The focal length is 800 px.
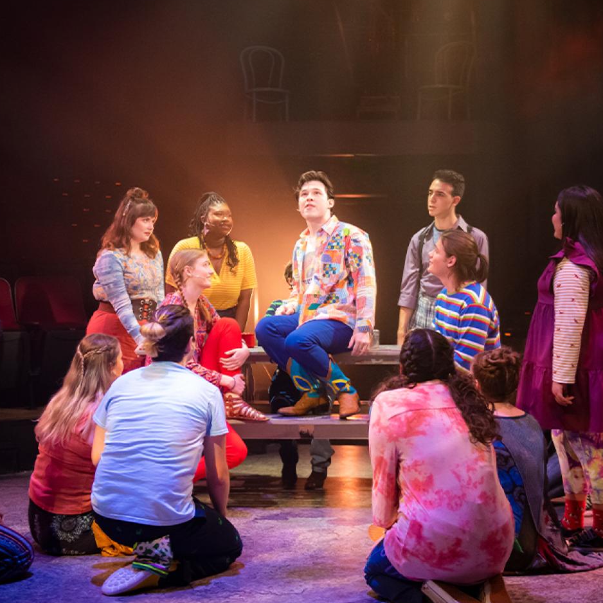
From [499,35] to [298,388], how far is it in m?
5.01

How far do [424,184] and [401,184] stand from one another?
0.73ft

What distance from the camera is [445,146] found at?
742 centimetres

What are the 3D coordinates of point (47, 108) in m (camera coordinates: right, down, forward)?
(-2.32, -1.76, 7.31)

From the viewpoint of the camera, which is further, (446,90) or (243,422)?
(446,90)

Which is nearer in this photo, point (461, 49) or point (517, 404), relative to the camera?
point (517, 404)

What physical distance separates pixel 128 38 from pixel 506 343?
4.47 metres

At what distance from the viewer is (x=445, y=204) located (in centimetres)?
449

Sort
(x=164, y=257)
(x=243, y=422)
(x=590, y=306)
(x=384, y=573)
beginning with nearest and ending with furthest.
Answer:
1. (x=384, y=573)
2. (x=590, y=306)
3. (x=243, y=422)
4. (x=164, y=257)

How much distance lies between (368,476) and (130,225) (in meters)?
2.03

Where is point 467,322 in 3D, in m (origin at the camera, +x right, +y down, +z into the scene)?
(0.76, 0.10, 3.66)

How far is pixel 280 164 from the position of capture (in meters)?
7.47

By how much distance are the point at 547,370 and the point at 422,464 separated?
3.82ft

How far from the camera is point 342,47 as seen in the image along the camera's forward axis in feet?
29.1

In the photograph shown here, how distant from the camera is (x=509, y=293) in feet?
24.2

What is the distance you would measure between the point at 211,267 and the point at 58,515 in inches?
57.8

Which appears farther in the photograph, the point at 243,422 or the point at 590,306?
the point at 243,422

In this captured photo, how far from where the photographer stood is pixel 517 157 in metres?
7.35

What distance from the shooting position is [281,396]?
4.42 metres

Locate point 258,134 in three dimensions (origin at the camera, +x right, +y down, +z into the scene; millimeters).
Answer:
(-408, -1574, 7513)

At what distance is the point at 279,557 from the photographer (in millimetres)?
3194

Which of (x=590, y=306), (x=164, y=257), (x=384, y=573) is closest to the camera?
(x=384, y=573)

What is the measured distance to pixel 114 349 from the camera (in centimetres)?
332
